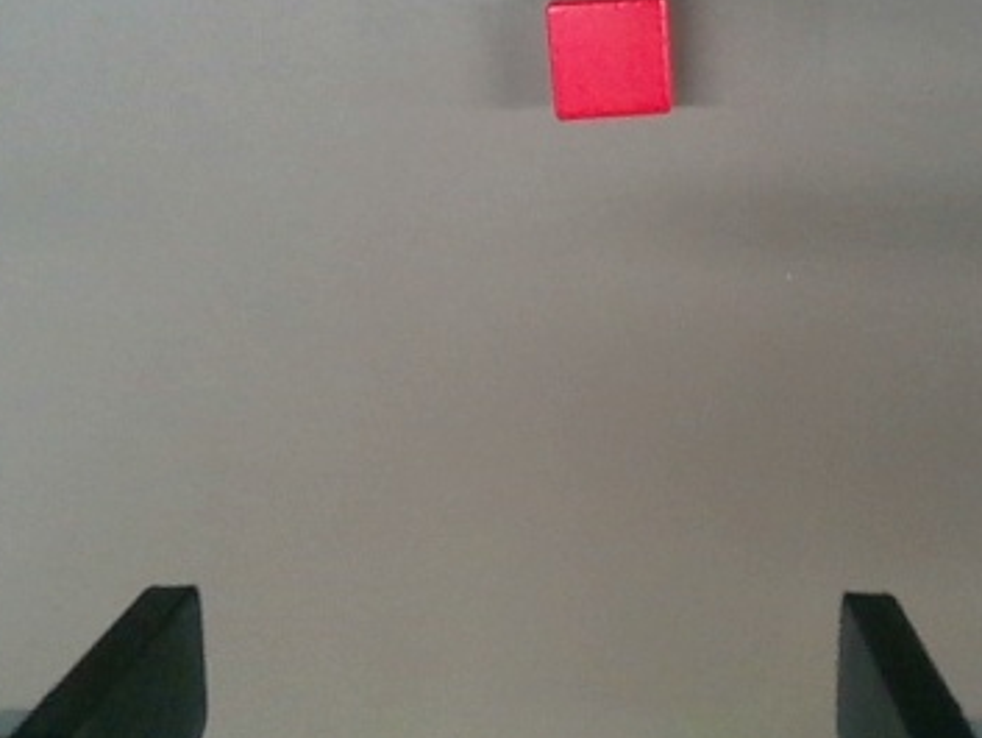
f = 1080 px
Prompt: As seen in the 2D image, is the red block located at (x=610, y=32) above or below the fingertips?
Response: above

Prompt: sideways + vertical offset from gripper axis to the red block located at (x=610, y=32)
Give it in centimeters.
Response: 1.9 centimeters right; 12.7 centimeters up

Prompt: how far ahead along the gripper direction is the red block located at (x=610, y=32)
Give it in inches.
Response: 11.5 inches

